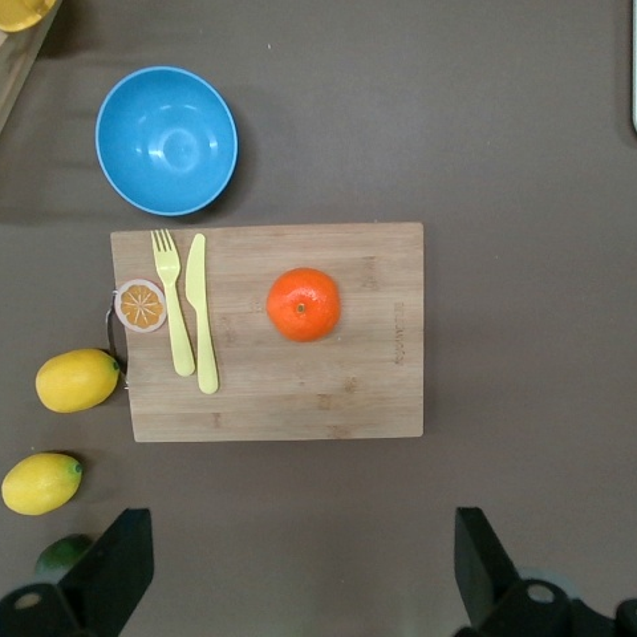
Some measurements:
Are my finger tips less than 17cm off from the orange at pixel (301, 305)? no
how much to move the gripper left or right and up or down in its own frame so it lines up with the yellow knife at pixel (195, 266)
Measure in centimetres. Move 13.9cm left and 9.0cm up.
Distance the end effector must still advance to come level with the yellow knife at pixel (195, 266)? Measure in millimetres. Roughly 386mm.
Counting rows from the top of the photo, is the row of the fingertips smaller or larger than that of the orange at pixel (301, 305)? The row number is larger for the fingertips.
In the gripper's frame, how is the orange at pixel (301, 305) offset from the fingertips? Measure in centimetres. Shift 2.4cm left, 5.1cm up and 33.7cm forward.
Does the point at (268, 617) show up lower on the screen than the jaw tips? Yes.
